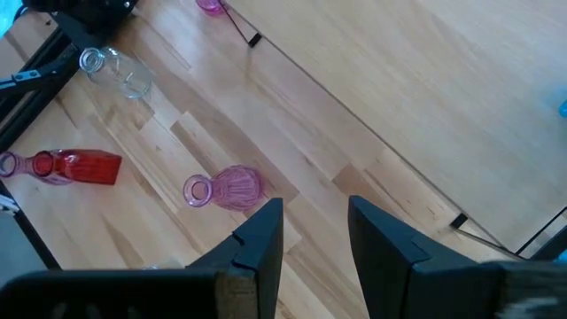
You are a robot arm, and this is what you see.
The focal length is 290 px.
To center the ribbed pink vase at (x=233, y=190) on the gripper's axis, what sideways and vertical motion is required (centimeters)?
left 8.1 centimeters and down 10.8 centimeters
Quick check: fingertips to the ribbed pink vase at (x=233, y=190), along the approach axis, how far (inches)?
approximately 9.0 inches
